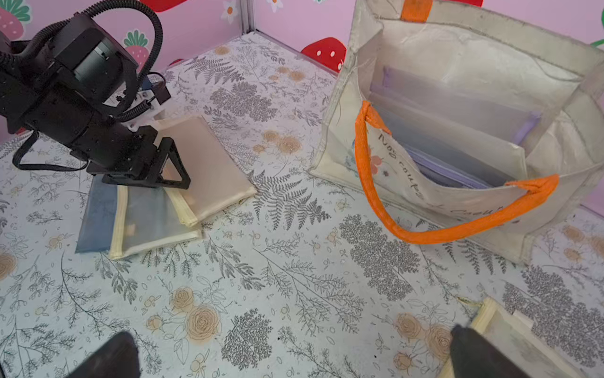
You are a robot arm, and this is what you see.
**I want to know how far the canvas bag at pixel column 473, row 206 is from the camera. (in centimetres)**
It's 33 cm away.

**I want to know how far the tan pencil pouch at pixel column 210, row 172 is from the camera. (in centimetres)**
It's 53 cm away.

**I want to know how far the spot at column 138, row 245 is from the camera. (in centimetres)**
It's 45 cm away.

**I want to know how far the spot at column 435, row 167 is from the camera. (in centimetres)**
It's 41 cm away.

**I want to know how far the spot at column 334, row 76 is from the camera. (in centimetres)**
It's 74 cm away.

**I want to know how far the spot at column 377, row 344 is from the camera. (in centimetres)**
It's 39 cm away.

